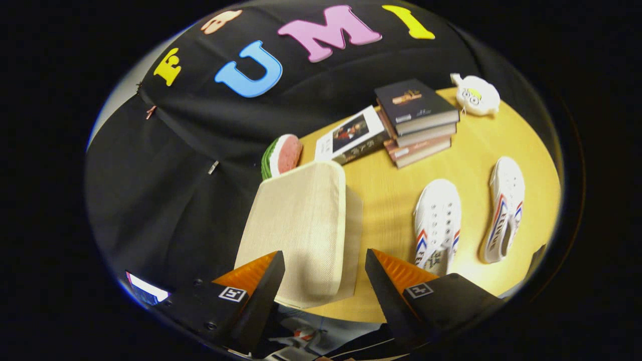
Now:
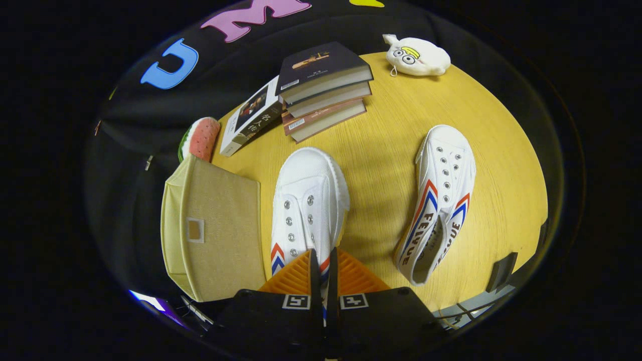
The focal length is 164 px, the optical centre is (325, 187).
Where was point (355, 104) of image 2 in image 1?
[444, 140]
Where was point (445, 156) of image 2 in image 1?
[508, 178]
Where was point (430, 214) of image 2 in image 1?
[504, 214]
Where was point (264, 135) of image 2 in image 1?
[362, 158]
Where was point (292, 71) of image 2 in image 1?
[395, 106]
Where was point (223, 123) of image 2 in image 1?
[309, 142]
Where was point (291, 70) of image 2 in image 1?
[392, 104]
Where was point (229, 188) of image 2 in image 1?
[347, 198]
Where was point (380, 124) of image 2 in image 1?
[463, 157]
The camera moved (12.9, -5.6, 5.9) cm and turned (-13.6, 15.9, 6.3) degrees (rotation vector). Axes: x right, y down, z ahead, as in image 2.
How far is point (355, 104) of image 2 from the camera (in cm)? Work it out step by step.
Same point in image 1: (444, 140)
Lens distortion: too large to triangulate
Depth by eye ≈ 28.1 cm
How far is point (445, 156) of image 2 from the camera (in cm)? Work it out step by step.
Same point in image 1: (508, 178)
Lens distortion: too large to triangulate
Depth by eye ≈ 17.3 cm
